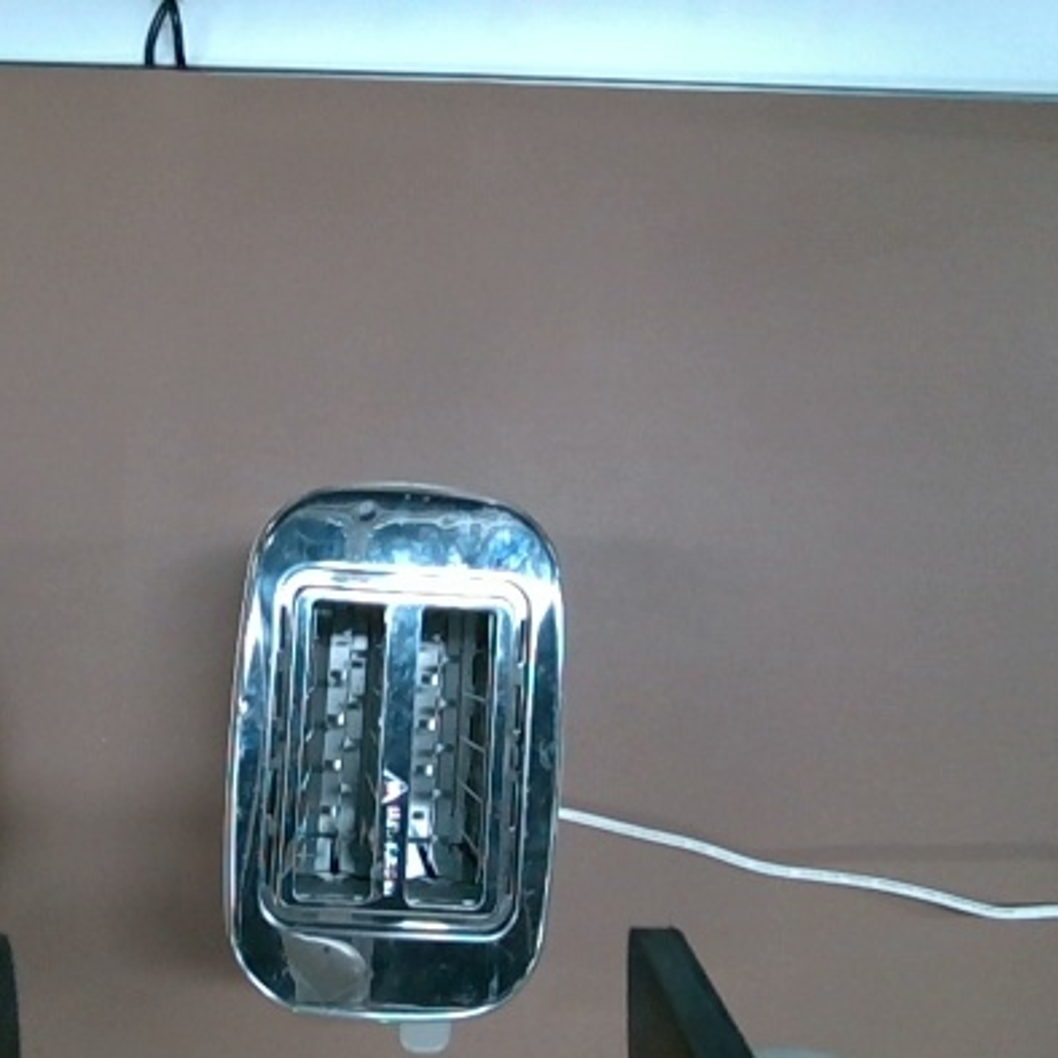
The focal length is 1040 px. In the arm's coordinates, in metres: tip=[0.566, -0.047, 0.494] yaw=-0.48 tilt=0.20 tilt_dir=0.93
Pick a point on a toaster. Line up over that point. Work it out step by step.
Toaster: at (396, 758)
Where the gripper would land: (342, 735)
Gap right in the image ≈ 0.026 m
Gap up in the image ≈ -0.002 m
Image right, in the arm's axes = (cos(yaw), sin(yaw)) = (cos(-0.48), sin(-0.48)) = (0.887, -0.462)
Image up, in the arm's axes = (-sin(yaw), cos(yaw)) = (0.462, 0.887)
Move = gap right · image right + gap up · image up = 0.026 · (0.887, -0.462) + (-0.002) · (0.462, 0.887) = (0.022, -0.014) m
Target = tip + move = (0.566, -0.047) + (0.022, -0.014) = (0.588, -0.061) m
Distance to move = √(0.022² + (-0.014)²) = 0.026 m
Already lined up (within 0.02 m)? 0.026 ≥ 0.02, so no
